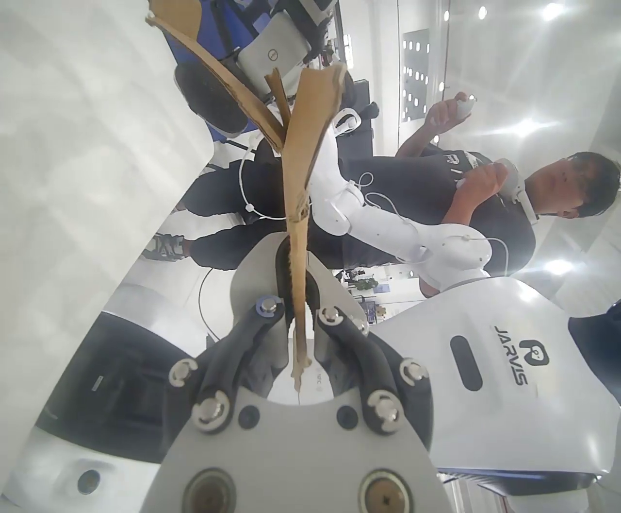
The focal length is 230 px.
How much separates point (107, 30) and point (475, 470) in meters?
0.756

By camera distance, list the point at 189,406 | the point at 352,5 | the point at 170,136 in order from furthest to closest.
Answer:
the point at 352,5
the point at 170,136
the point at 189,406

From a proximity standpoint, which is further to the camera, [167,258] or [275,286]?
[167,258]

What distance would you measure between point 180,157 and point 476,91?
626.4cm

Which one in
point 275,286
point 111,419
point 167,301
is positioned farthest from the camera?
point 167,301

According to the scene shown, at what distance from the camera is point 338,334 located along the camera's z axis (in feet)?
0.272

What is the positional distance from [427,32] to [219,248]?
647.2 cm

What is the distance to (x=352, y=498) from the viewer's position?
0.142 feet

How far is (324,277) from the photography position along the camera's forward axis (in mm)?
115

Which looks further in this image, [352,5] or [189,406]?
[352,5]

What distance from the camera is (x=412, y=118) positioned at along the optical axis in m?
5.359

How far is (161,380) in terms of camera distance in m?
0.734

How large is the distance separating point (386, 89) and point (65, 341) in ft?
21.808

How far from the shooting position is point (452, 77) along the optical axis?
15.756 feet

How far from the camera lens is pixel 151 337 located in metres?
0.709

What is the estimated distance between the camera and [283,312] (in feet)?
0.302

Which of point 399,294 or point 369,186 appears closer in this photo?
point 369,186

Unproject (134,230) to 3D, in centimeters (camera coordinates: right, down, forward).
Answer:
(-24.4, -3.8, 33.0)

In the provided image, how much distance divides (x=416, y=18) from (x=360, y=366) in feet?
22.513

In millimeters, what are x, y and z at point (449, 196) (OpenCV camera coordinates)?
(467, -187, 714)

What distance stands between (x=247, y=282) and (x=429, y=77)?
6.817 metres

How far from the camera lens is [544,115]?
334.0 cm

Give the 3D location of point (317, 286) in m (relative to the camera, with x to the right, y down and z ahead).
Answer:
(0.008, 0.014, 0.109)
